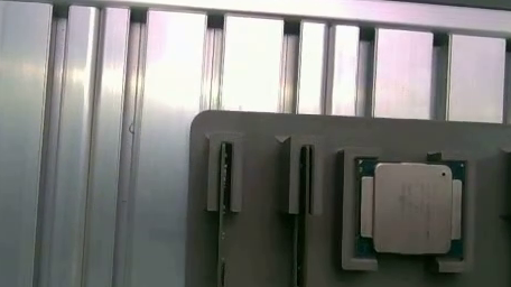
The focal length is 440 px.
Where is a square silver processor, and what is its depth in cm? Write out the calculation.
Location: (411, 192)
Endpoints: (412, 163), (412, 253)
Size in pixels = 253 - 163 = 90 px
Physical size ≈ 4.3 cm
Distance from the camera = focal length * physical size / size in pixels = 440 * 4.3 / 90 = 21.0 cm
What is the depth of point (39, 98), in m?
0.223
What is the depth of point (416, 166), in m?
0.207
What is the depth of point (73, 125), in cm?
22.4
